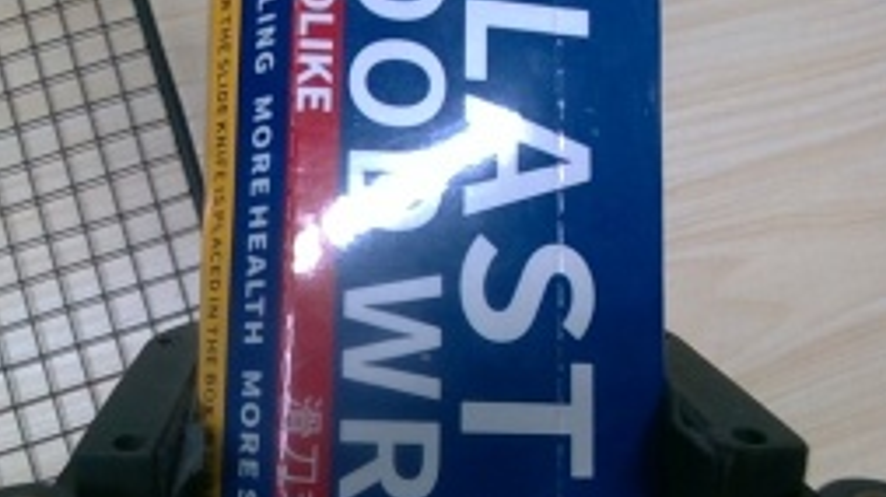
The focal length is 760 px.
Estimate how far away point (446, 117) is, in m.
0.084
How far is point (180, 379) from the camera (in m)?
0.085
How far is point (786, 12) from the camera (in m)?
0.275
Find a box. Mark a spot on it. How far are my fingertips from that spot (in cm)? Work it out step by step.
Where the fingertips would meet: at (397, 376), depth ≈ 11.4 cm
Box: at (432, 302), depth ≈ 8.1 cm
Ahead = object depth − fingertip depth = 8.1 − 11.4 = -3.3 cm
Right of the fingertips ≈ 0.1 cm
Down from the fingertips ≈ -1.0 cm
Distance = √(ahead² + right² + down²) = √((-3.3)² + 0.1² + (-1.0)²) = 3.4 cm
